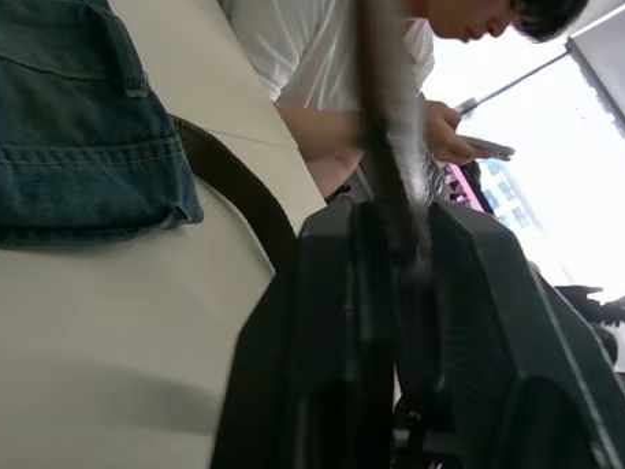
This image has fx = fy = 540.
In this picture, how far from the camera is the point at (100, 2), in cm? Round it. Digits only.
34

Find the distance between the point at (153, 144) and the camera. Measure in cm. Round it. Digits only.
28

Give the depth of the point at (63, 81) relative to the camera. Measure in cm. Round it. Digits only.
25

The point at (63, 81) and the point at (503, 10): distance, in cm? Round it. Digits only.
72

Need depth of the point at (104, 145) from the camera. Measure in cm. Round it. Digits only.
25

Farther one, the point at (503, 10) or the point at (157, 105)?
point at (503, 10)

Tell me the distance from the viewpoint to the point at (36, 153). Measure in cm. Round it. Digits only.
21

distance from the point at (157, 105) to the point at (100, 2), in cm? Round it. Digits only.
10

